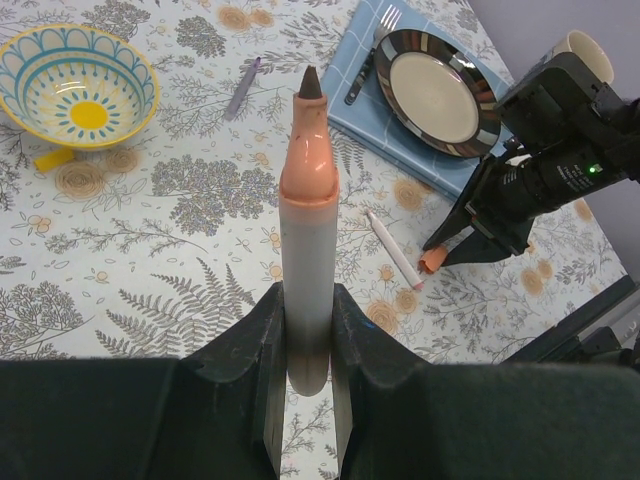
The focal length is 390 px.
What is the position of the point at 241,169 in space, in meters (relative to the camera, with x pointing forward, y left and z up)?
(0.421, 0.076, 0.079)

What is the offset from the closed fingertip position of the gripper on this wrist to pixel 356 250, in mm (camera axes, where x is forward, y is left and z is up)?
(294, -51, 10)

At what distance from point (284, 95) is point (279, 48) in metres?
0.075

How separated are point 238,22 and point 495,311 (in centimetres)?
49.1

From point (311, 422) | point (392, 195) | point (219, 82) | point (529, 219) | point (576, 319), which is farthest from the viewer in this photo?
point (576, 319)

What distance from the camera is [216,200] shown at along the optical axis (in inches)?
15.63

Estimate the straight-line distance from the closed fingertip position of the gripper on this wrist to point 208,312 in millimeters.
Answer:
231

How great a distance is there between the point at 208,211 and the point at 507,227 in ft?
1.010

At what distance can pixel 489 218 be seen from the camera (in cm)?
40.4

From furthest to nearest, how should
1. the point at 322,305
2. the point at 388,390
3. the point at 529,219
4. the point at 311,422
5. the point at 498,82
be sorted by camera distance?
the point at 498,82 > the point at 529,219 > the point at 311,422 > the point at 322,305 > the point at 388,390

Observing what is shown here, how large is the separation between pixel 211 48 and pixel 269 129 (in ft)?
0.399

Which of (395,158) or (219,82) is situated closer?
(219,82)

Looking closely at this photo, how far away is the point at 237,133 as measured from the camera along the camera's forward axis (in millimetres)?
434

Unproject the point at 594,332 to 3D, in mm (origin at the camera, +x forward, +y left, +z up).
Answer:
(556, -405, -127)

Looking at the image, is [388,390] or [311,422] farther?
[311,422]

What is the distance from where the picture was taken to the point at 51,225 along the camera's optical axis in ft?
1.080

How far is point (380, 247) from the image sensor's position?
458 mm

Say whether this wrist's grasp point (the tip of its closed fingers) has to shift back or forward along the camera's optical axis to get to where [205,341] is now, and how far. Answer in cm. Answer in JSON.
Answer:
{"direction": "forward", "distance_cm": 19.7}

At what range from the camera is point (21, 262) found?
0.311m

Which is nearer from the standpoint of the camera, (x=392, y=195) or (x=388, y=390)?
(x=388, y=390)

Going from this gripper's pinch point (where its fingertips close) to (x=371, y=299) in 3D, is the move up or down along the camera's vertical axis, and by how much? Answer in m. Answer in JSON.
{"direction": "down", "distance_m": 0.043}

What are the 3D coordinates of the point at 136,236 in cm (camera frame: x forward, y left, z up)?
(35.4, 15.9, 0.6)

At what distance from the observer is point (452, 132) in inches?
22.24

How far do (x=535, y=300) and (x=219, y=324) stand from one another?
1.404 feet

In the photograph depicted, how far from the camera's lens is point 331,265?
0.104m

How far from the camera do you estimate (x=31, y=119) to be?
0.325 meters

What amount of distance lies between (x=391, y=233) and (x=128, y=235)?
28.7cm
